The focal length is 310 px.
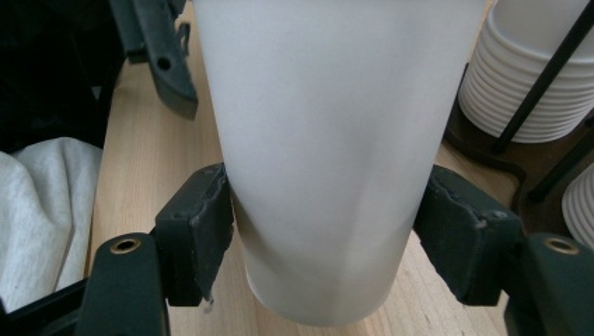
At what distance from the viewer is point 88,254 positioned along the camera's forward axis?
0.217 metres

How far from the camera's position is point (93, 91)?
0.313 meters

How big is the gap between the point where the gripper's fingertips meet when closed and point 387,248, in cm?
3.7

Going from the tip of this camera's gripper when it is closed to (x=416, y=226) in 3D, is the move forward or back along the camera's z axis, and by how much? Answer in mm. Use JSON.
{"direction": "back", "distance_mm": 20}

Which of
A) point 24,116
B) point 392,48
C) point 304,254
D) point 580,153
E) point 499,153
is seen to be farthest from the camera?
point 24,116

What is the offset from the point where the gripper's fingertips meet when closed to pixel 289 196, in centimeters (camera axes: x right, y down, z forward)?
(-1.0, 0.0, -4.3)

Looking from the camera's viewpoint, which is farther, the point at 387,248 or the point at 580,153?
the point at 580,153

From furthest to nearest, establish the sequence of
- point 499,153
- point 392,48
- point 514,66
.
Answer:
1. point 499,153
2. point 514,66
3. point 392,48

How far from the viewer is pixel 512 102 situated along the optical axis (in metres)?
0.180

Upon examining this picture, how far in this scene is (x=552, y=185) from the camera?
16.2cm

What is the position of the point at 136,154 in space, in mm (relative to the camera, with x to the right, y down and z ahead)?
(-140, -11, 266)

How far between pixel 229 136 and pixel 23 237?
218 mm

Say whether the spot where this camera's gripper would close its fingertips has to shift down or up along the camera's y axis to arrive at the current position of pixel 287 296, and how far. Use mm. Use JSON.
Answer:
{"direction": "down", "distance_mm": 32}

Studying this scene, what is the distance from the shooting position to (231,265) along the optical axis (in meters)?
0.195

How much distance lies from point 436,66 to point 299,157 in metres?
0.031

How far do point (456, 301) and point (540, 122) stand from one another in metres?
0.119

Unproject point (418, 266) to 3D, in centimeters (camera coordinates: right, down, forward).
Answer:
(7.1, 5.8, 17.7)

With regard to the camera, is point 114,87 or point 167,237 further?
point 114,87

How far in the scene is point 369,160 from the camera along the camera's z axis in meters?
0.063

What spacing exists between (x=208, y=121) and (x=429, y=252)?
232 millimetres

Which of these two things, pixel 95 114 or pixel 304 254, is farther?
pixel 95 114

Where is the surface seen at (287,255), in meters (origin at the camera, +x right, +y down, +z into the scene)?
(-0.002, 0.023, 0.081)

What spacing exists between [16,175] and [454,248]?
0.287 meters

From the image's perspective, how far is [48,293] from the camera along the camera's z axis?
0.616 ft

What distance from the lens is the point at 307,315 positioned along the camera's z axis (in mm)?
93

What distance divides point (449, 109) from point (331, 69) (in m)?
0.031

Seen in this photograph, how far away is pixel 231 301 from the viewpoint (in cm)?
18.2
